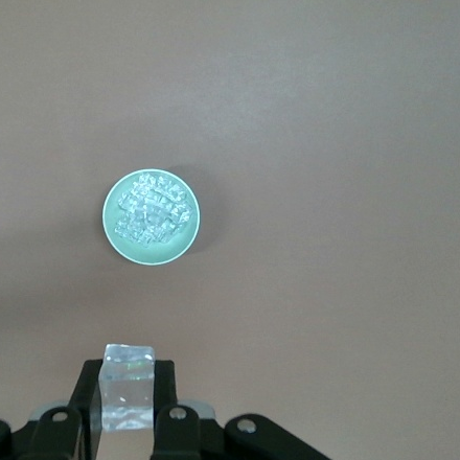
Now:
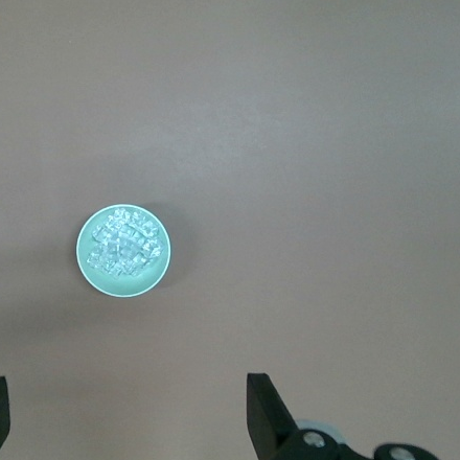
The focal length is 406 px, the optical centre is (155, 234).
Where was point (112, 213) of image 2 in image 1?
[137, 179]
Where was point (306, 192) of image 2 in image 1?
[344, 142]
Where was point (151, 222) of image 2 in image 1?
[177, 185]
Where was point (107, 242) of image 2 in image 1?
[133, 209]
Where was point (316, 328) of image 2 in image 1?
[359, 287]
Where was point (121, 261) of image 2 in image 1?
[150, 229]
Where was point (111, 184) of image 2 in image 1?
[133, 149]
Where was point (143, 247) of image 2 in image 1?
[171, 212]
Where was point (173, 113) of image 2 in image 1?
[193, 67]
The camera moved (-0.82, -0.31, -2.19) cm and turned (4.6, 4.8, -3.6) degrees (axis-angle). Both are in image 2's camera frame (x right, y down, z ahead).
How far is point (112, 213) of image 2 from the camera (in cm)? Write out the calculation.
Same point in image 1: (137, 179)
Lens distortion: small
Corrected for the turn = (137, 179) rotated by (-4.6, -4.8, 3.6) degrees = (105, 210)
Shift in x = 105 - 112 = -7 px, too small to triangulate
Depth ≈ 60.5 cm
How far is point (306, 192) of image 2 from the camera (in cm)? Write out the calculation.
Same point in image 1: (344, 142)
Lens distortion: small
Corrected for the turn = (344, 142) rotated by (-4.6, -4.8, 3.6) degrees = (306, 189)
Shift in y = 189 - 192 = -3 px, too small to triangulate
Depth ≈ 63.0 cm
